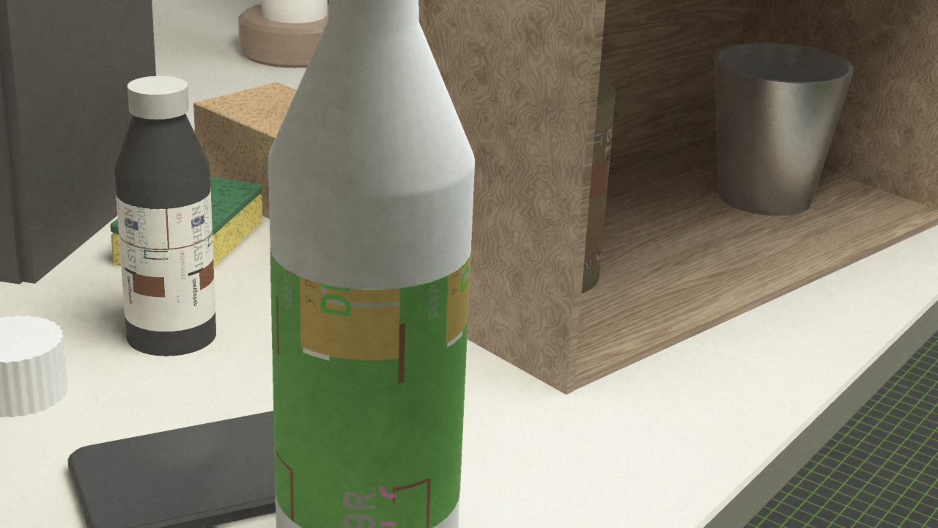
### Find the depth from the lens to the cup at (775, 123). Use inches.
36.1in

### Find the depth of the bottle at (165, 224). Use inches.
28.5in

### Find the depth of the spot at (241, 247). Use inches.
34.9in

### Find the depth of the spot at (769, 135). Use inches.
36.3in

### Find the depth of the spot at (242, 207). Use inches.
34.8in

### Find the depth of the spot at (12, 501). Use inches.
24.9in

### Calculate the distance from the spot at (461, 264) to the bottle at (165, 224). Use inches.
10.0in

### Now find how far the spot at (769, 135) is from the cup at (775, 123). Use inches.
0.4in

